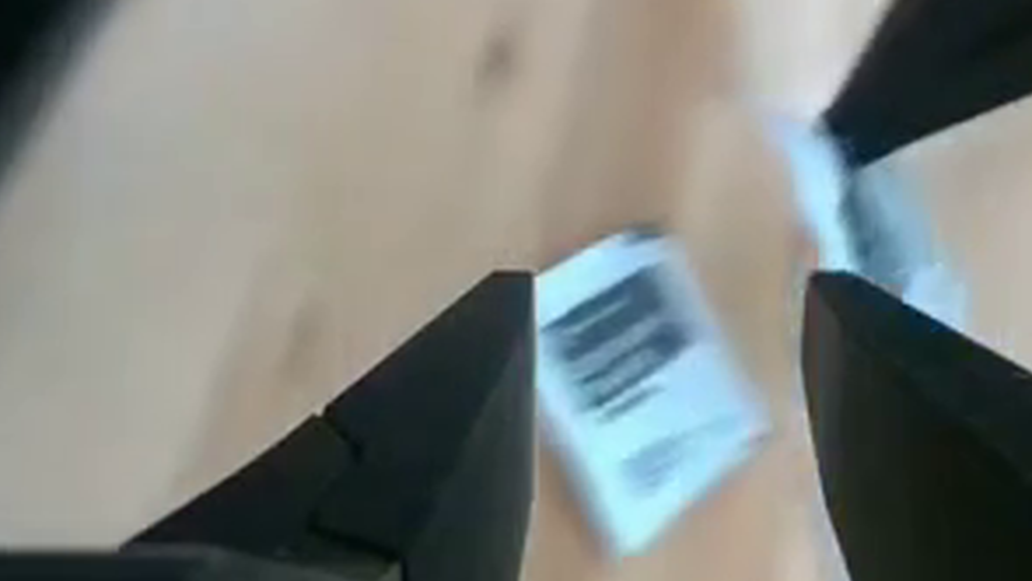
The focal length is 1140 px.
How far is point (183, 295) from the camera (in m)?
0.194
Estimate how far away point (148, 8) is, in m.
0.213
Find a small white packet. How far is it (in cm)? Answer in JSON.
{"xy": [648, 400], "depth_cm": 24.0}
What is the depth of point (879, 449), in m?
0.086
